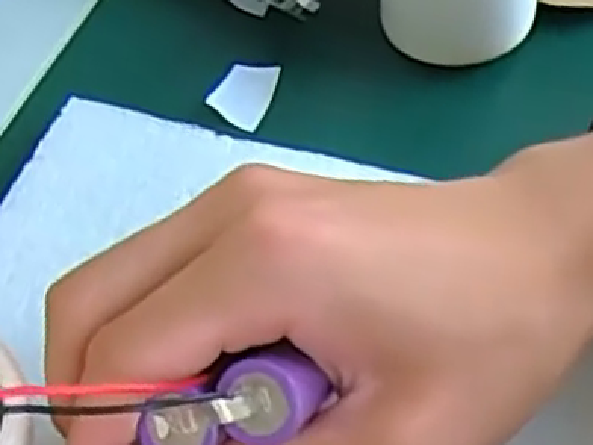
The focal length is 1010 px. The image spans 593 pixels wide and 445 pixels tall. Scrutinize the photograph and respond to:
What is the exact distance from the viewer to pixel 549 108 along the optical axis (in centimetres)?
38.4

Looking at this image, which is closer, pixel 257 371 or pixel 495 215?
pixel 257 371

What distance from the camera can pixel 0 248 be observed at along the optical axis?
0.30 metres

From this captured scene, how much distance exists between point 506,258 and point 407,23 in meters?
0.17

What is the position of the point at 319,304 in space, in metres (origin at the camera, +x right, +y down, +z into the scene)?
(0.004, 0.016, 0.196)

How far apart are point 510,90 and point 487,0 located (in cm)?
4.2

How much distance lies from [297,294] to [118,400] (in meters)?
0.04

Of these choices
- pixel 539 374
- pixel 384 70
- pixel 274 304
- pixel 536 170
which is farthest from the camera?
pixel 384 70

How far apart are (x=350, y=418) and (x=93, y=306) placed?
0.06 m

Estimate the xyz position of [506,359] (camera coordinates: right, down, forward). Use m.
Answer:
(0.043, 0.028, 0.210)

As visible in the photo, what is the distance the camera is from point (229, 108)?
35.7 cm

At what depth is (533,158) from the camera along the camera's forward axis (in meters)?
0.25

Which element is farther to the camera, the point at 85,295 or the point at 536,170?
the point at 536,170

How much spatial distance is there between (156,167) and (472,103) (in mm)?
126

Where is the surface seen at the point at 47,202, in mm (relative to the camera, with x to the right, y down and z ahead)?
(-79, -6, 316)

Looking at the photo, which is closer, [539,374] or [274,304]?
[274,304]

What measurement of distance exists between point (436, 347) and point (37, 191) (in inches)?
6.43

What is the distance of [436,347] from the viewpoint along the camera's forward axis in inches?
7.98

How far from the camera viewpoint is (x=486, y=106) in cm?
38.2

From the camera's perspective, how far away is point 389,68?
380 millimetres

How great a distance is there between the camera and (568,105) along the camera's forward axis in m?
0.38

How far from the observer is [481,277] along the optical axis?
211 millimetres

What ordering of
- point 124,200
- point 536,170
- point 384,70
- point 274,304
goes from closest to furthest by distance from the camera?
1. point 274,304
2. point 536,170
3. point 124,200
4. point 384,70
